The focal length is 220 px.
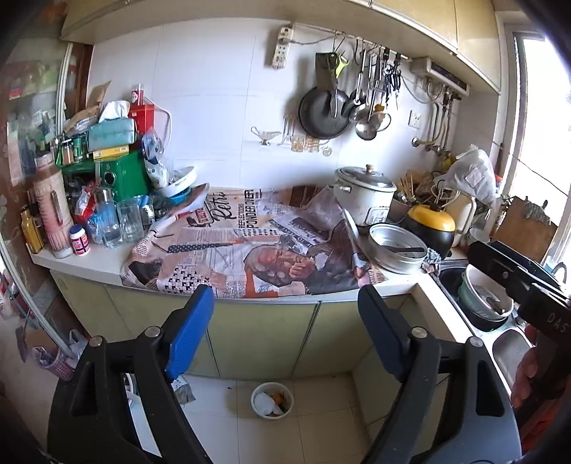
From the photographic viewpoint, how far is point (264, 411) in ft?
2.251

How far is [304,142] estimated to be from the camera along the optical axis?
0.894 meters

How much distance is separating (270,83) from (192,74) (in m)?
0.334

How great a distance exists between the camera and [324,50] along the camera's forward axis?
0.677 meters

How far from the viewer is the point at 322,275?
582 millimetres

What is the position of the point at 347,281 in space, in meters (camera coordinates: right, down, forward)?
(0.167, 0.138, 0.567)

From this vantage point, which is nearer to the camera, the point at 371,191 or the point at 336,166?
the point at 371,191

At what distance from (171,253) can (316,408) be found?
0.948 metres

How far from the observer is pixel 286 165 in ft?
3.078

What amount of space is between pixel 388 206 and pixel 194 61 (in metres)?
0.978

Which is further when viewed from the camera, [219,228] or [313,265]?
[219,228]

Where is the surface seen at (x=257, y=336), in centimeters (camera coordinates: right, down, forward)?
(-9.2, 34.9, 65.8)

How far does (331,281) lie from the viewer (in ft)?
1.849

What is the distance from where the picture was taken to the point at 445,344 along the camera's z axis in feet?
0.206

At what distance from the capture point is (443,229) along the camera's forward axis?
0.682 metres

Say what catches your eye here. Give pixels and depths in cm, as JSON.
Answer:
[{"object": "little white trash bin", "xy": [272, 401], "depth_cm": 74.0}]

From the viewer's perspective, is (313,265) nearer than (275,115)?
Yes

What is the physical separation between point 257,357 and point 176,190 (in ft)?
2.343
